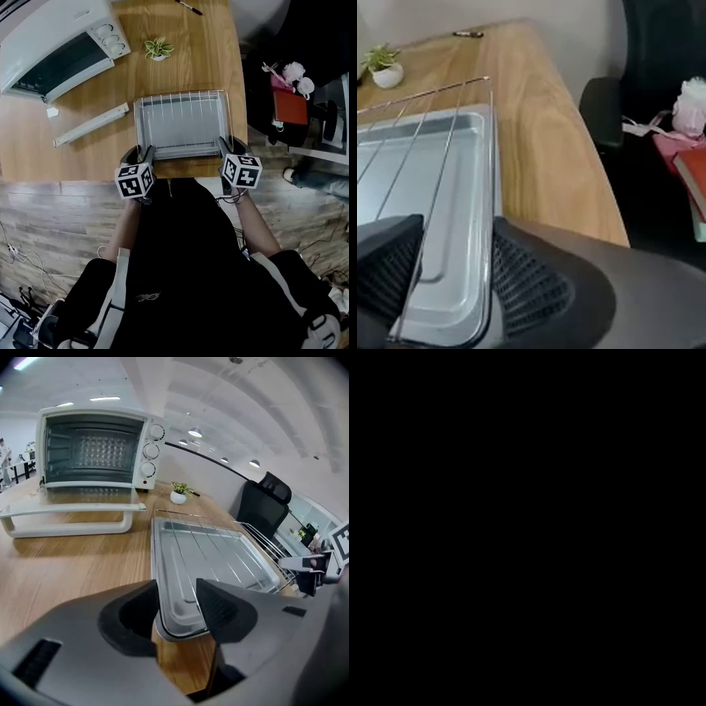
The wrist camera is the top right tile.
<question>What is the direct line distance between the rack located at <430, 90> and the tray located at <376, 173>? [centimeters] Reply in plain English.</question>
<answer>The distance separating the rack located at <430, 90> and the tray located at <376, 173> is roughly 18.3 cm.</answer>
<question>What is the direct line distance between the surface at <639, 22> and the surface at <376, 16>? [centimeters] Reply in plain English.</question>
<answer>The distance separating the surface at <639, 22> and the surface at <376, 16> is roughly 81.3 cm.</answer>
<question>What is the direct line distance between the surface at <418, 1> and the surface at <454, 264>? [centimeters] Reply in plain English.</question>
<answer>The distance separating the surface at <418, 1> and the surface at <454, 264> is roughly 69.2 cm.</answer>
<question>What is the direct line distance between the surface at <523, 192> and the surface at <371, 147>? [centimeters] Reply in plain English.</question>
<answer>The distance separating the surface at <523, 192> and the surface at <371, 147> is roughly 19.3 cm.</answer>
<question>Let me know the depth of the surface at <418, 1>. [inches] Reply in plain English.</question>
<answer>Looking through the camera, the surface at <418, 1> is about 17.1 in away.</answer>
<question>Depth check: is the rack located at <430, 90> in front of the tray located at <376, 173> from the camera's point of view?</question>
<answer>No.</answer>
